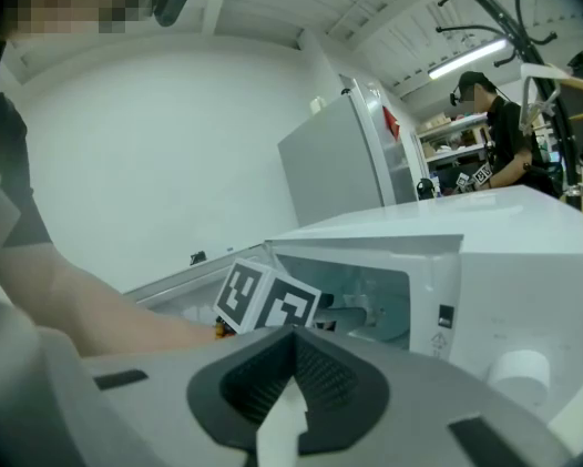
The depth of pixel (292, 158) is 87 centimeters.
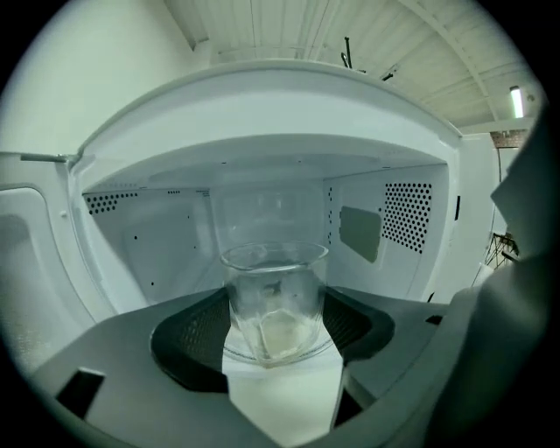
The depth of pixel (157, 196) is 14 centimeters.
